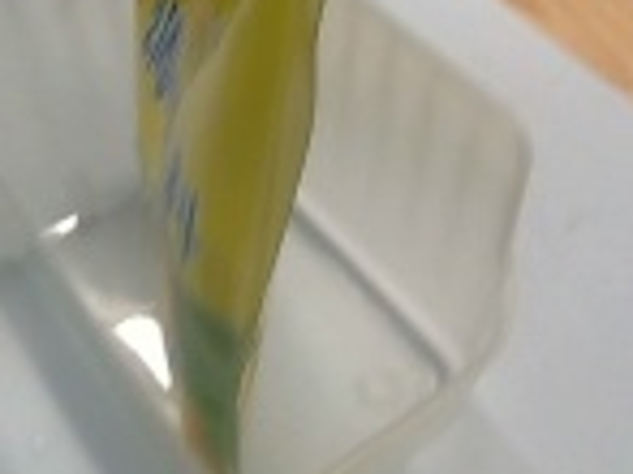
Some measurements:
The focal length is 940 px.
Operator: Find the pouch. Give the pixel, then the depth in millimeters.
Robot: column 234, row 84, 112 millimetres
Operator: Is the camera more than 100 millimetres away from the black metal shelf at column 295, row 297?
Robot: This image doesn't seem to have a black metal shelf in it.
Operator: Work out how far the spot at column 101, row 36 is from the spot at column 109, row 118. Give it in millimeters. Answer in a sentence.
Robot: The direct distance between the spot at column 101, row 36 and the spot at column 109, row 118 works out to 28 millimetres.
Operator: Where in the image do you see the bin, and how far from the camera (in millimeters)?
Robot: column 437, row 213, 244 millimetres
